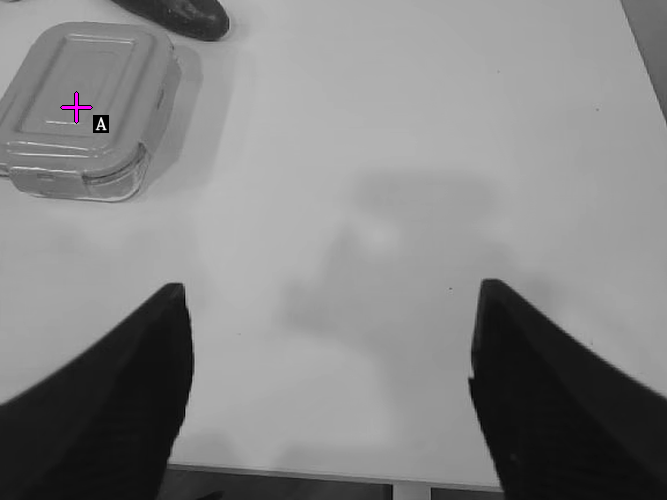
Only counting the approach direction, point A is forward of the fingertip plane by 27.7 cm.
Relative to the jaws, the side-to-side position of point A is 16.3 cm to the left.
